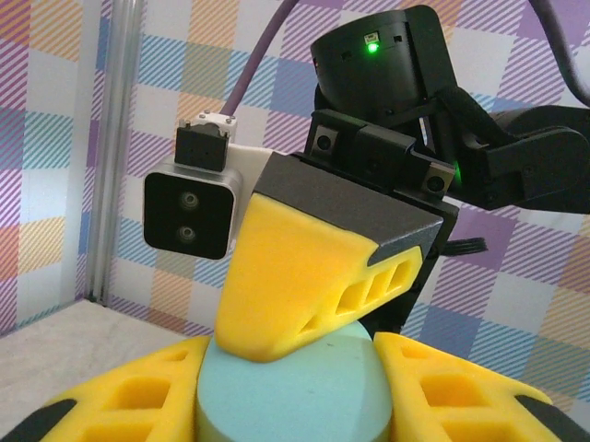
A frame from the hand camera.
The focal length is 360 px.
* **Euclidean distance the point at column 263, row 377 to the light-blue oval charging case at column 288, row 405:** 0.8 centimeters
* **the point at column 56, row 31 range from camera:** 54.6 centimeters
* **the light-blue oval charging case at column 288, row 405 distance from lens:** 6.2 centimeters
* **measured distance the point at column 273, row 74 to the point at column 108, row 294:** 56.5 centimeters
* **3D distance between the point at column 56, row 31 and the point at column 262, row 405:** 67.9 centimeters
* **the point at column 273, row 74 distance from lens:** 62.3 centimeters
